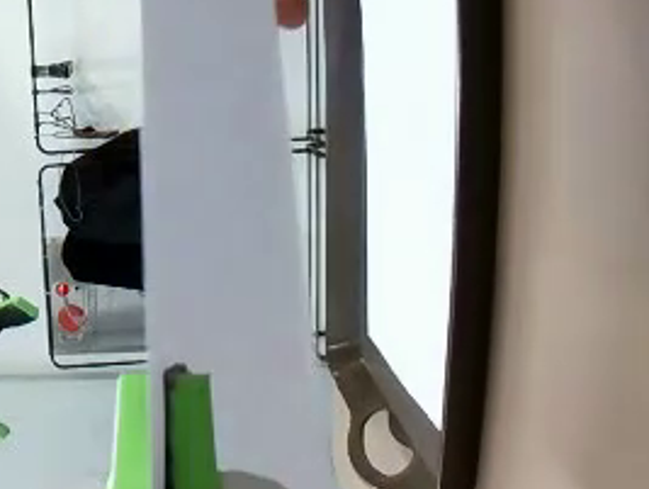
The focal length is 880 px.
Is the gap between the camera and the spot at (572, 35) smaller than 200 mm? Nope.
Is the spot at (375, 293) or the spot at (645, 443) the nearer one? The spot at (645, 443).
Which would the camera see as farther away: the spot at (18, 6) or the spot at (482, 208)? The spot at (18, 6).
